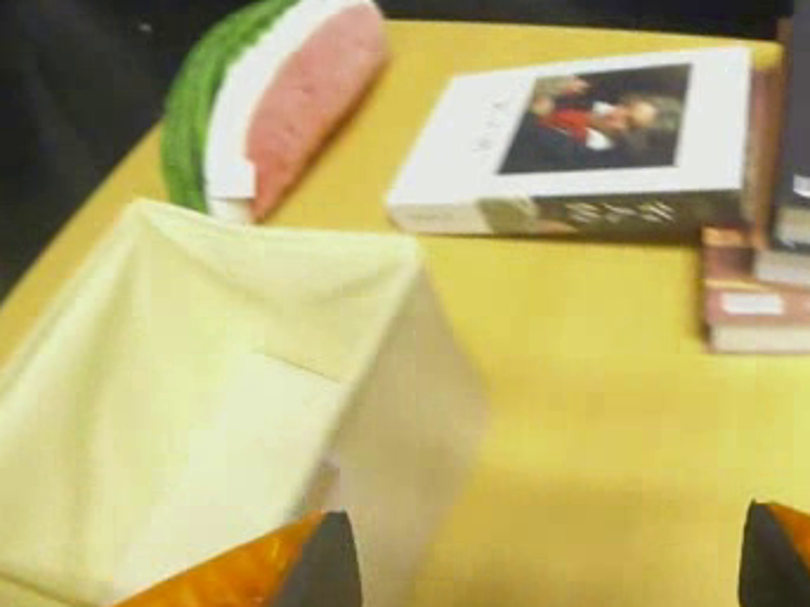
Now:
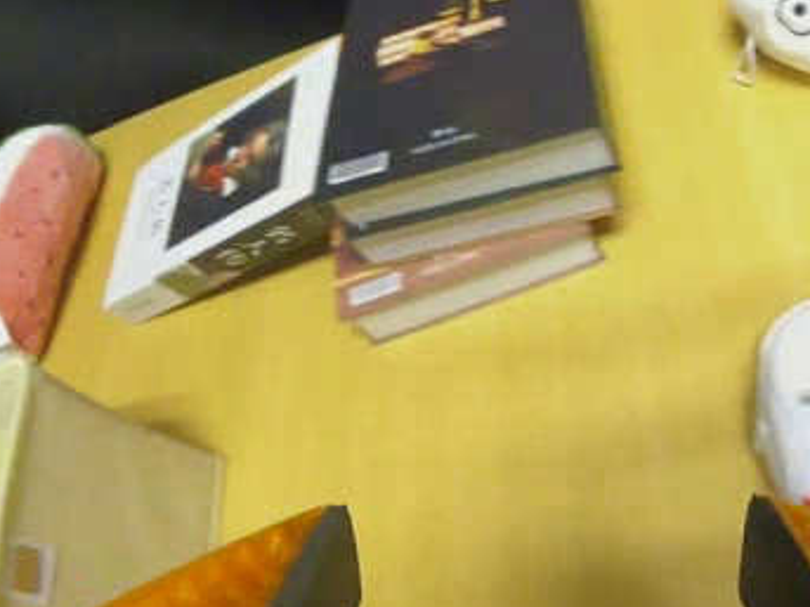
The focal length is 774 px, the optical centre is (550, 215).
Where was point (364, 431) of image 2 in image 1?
[679, 430]
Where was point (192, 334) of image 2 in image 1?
[481, 267]
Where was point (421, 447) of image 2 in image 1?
[733, 470]
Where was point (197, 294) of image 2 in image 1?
[506, 230]
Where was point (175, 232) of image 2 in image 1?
[513, 161]
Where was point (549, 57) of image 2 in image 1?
out of view
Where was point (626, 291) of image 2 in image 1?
out of view
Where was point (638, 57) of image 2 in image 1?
out of view
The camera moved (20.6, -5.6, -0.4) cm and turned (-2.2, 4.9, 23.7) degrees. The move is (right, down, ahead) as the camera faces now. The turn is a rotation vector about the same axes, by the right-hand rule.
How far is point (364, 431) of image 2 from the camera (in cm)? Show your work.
In image 1: (679, 430)
Lens distortion: too large to triangulate
Estimated depth ≈ 46.5 cm
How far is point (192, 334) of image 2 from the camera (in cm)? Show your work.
In image 1: (481, 267)
Lens distortion: too large to triangulate
Estimated depth ≈ 56.9 cm
